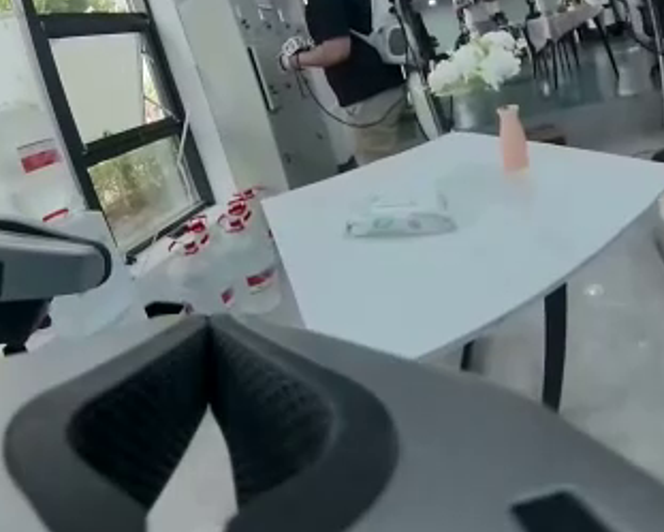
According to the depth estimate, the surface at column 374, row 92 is 1.40 m from the camera.
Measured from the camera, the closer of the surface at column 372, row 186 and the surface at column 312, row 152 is the surface at column 372, row 186.
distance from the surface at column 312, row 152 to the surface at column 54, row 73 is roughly 1.83 m
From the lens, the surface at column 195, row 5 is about 1.44 m away.
